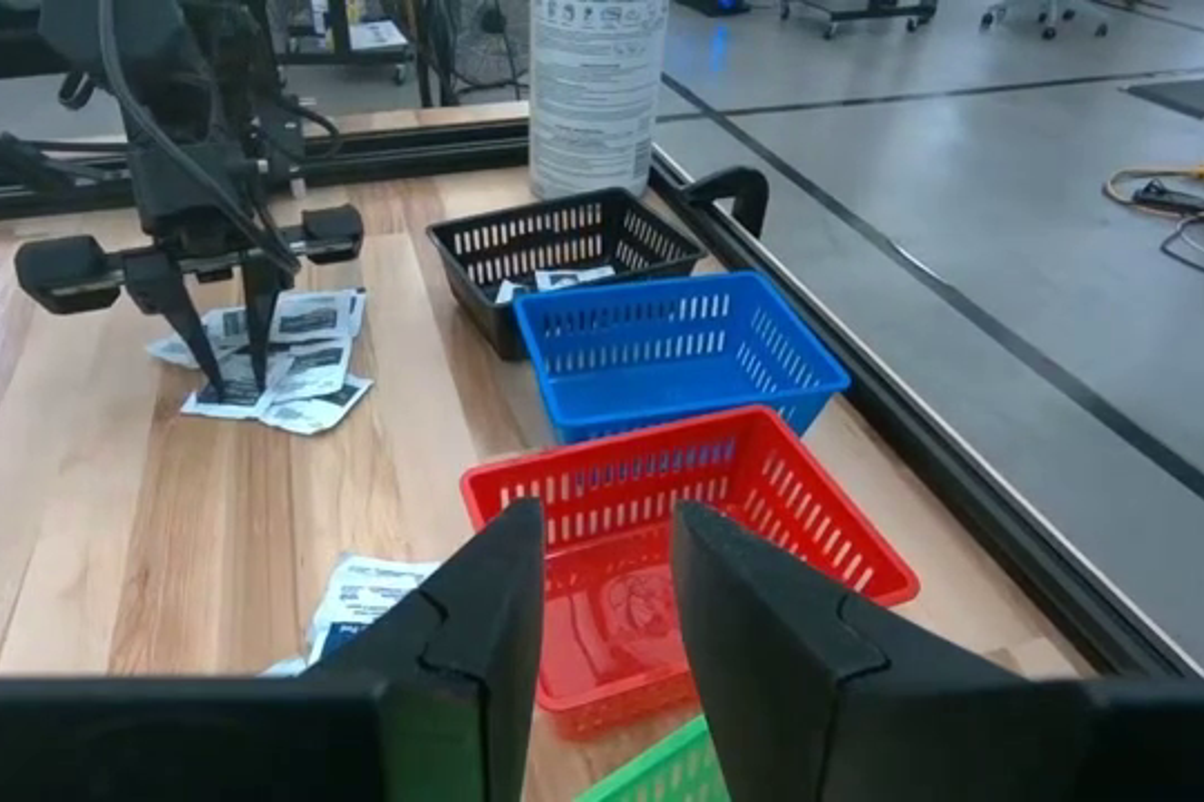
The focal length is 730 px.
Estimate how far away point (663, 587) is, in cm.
32.9
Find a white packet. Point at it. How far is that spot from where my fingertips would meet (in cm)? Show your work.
Where the fingertips would meet: pixel (610, 524), depth ≈ 10.9 cm
White packet: pixel (308, 415), depth ≈ 41.5 cm
Forward = object depth - fingertip depth = 41.5 - 10.9 = 30.6 cm
Right of the fingertips ≈ -14.4 cm
Down from the fingertips ≈ -1.0 cm
Total distance = sqrt(forward^2 + right^2 + down^2) = sqrt(30.6^2 + (-14.4)^2 + (-1.0)^2) = 33.8 cm
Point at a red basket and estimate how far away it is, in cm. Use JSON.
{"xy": [725, 460], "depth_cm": 34.9}
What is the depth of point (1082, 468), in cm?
152.4
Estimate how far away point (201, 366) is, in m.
0.416
